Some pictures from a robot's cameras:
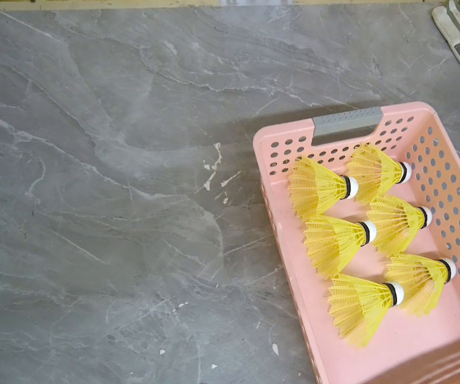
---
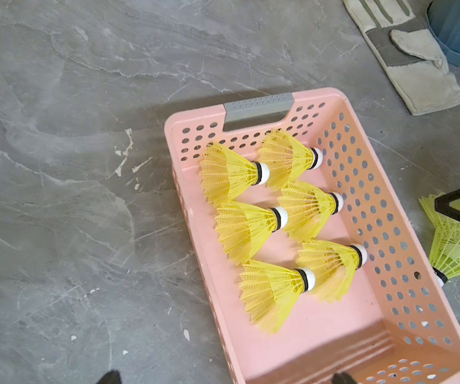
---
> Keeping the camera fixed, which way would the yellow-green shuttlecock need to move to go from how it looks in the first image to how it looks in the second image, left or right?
left
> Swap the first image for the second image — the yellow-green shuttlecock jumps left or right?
left
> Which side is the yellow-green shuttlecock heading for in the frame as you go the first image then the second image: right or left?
left
